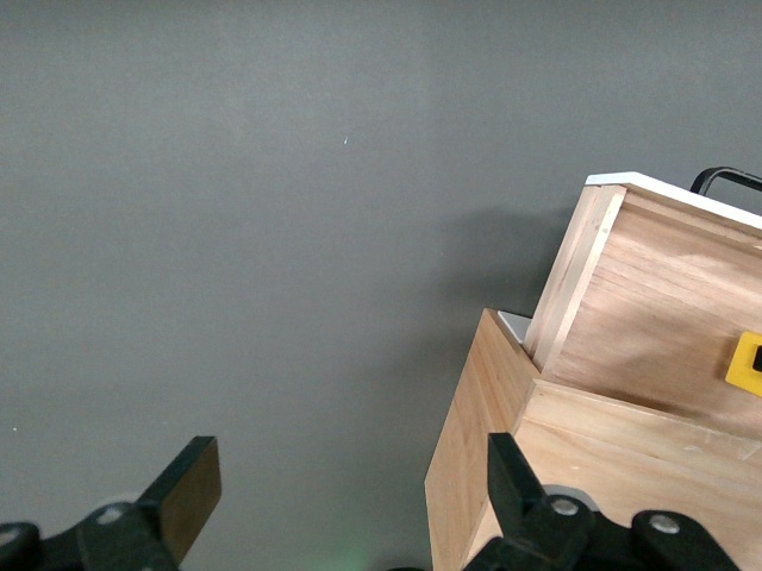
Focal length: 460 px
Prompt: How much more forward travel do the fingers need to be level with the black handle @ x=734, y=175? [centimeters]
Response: 22.3 cm

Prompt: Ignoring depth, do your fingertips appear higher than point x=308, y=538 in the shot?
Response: yes

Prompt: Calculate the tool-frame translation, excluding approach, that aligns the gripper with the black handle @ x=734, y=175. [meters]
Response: 0.296 m right / 0.138 m up

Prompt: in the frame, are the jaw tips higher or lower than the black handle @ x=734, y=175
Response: lower

